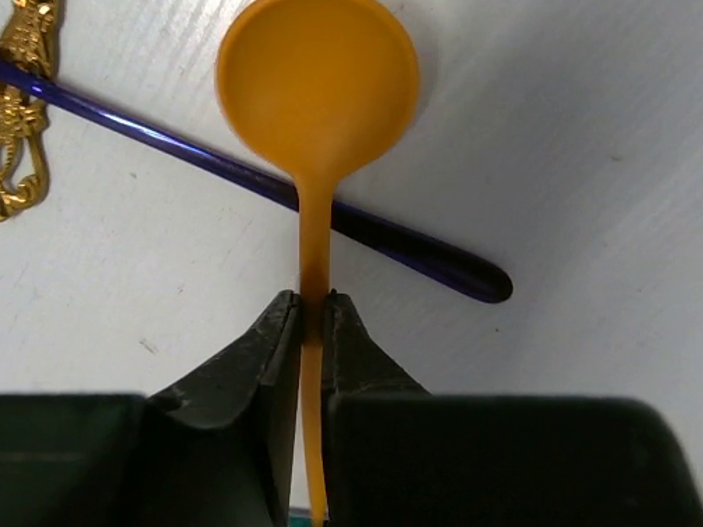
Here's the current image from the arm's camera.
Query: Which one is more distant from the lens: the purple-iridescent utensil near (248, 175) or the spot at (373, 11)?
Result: the purple-iridescent utensil near (248, 175)
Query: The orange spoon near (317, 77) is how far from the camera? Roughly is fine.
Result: 0.12 m
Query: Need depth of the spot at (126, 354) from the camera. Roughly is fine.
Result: 0.18 m
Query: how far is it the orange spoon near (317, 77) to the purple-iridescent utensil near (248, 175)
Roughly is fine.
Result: 0.03 m
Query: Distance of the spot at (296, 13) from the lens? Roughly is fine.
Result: 0.11 m
